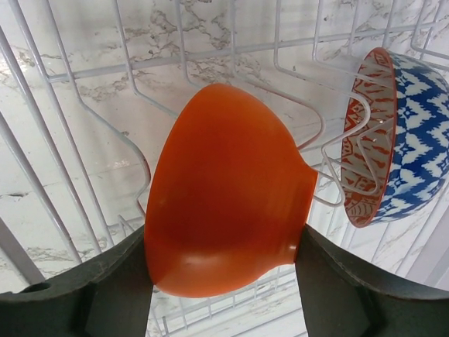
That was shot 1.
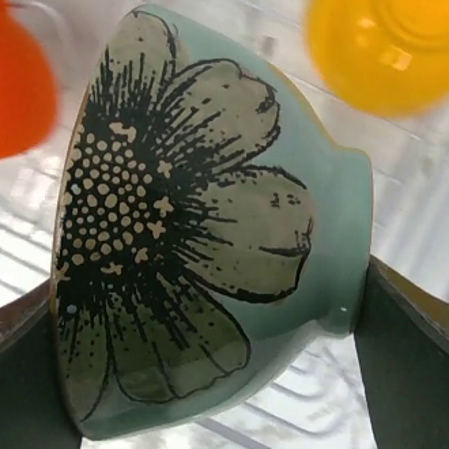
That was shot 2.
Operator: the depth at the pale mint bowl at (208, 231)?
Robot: about 10.7 cm
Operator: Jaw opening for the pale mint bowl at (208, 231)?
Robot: about 7.1 cm
